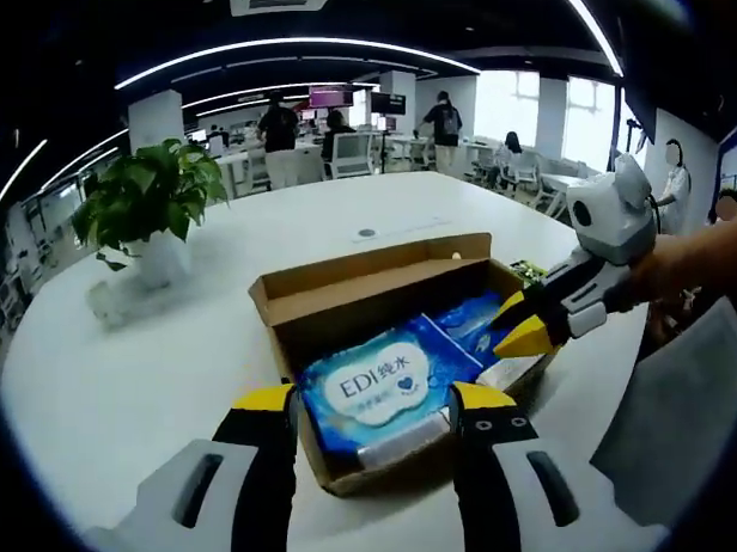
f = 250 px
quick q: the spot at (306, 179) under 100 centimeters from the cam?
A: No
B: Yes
A: No
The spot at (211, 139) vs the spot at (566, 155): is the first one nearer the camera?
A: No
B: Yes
A: No
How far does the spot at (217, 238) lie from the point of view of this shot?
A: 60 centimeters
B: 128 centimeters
A: 60 centimeters
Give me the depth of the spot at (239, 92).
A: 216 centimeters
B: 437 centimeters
B: 437 centimeters
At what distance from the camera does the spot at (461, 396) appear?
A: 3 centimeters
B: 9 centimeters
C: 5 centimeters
B: 9 centimeters
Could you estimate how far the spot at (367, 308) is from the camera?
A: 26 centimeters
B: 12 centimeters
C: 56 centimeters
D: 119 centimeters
A: 26 centimeters
